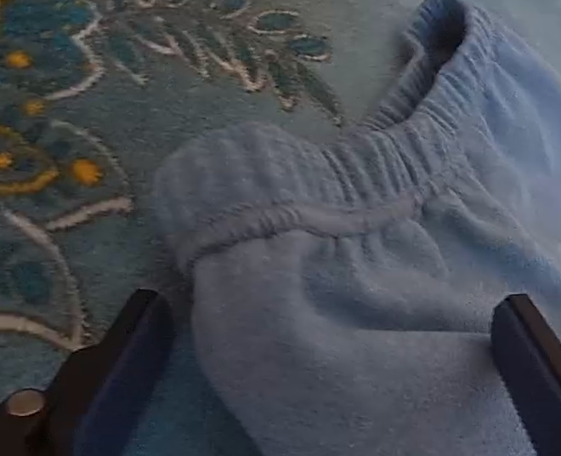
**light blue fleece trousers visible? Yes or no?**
Yes.

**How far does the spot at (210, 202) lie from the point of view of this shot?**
120 millimetres.

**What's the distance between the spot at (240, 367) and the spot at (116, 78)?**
93 millimetres.

